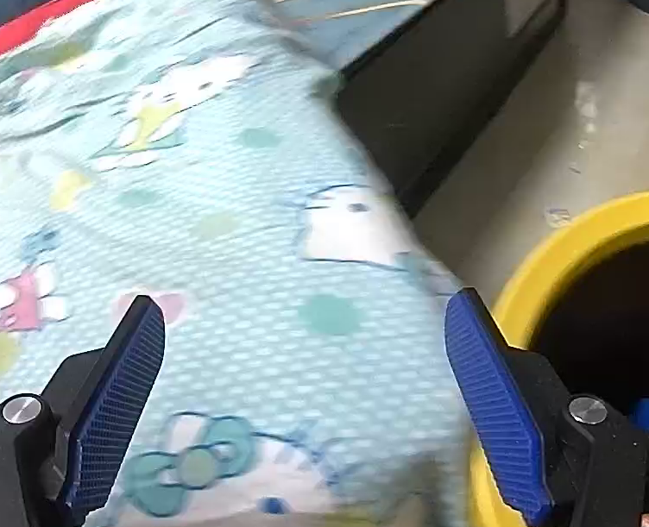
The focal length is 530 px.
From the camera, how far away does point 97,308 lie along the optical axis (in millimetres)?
225

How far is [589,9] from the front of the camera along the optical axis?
1349mm

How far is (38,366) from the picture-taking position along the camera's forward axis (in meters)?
0.21

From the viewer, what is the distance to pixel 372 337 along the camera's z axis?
0.20m

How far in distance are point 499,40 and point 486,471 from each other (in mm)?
991

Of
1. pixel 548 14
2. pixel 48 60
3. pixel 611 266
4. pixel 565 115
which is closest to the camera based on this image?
pixel 611 266

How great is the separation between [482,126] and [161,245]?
0.99 m

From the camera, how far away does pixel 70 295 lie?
234 mm

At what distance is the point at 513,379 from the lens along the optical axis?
87 millimetres

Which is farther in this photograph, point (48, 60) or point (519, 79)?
point (519, 79)

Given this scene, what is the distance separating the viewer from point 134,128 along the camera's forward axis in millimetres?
324

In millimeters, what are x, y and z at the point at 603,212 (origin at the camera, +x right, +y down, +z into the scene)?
(151, -22, 258)

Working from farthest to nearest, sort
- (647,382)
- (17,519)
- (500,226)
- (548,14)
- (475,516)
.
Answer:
1. (548,14)
2. (500,226)
3. (647,382)
4. (475,516)
5. (17,519)

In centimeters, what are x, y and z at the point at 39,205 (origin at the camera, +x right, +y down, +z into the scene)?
(-17.2, -3.0, 28.7)

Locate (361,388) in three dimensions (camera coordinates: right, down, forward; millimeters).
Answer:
(13, 44, 184)

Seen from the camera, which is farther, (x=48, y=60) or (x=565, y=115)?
(x=565, y=115)

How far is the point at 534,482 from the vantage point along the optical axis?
0.07m

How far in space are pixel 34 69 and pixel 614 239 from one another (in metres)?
0.45

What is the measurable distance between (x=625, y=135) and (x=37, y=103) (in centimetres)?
110.4

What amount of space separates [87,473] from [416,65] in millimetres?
753

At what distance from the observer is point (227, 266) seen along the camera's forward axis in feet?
0.73

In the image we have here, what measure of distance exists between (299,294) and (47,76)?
0.32 metres
